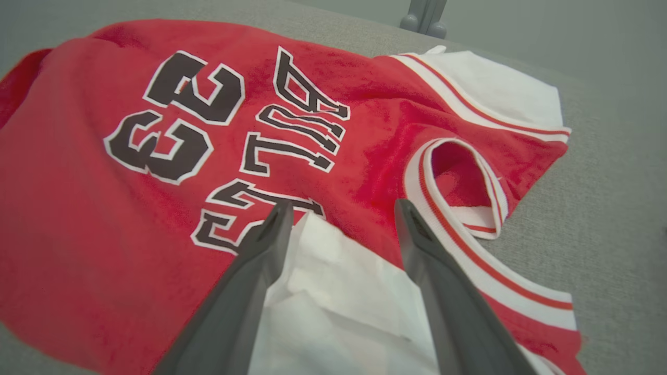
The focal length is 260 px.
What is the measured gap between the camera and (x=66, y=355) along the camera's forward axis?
0.386ft

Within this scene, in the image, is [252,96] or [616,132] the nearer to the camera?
[252,96]

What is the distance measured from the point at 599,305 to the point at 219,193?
0.759ft

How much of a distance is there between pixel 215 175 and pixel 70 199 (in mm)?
77

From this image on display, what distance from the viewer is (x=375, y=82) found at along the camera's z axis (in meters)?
0.188

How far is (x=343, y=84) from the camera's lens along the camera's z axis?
0.187 metres

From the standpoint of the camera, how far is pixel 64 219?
12.9 cm

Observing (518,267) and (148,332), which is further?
(518,267)

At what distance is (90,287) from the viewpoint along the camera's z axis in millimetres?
123

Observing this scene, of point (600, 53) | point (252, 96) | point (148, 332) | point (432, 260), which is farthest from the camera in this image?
point (600, 53)

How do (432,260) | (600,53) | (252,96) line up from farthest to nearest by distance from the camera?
(600,53) → (252,96) → (432,260)

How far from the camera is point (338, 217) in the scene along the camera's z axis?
5.25 inches

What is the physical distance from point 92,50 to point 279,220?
0.205 metres

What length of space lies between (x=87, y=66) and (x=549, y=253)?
12.98 inches

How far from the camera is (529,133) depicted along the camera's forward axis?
0.560 ft

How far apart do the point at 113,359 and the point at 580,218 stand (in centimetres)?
28.6

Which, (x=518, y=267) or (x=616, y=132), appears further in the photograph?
(x=616, y=132)

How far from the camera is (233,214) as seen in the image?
0.135 m

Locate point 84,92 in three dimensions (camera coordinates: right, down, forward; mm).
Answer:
(-162, -61, 160)

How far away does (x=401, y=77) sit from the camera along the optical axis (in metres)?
0.190

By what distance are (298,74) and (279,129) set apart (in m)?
0.048

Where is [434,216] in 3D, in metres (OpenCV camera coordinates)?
(0.051, 0.016, 0.127)

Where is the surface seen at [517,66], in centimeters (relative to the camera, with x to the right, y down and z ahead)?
(21.1, -13.6, 28.6)
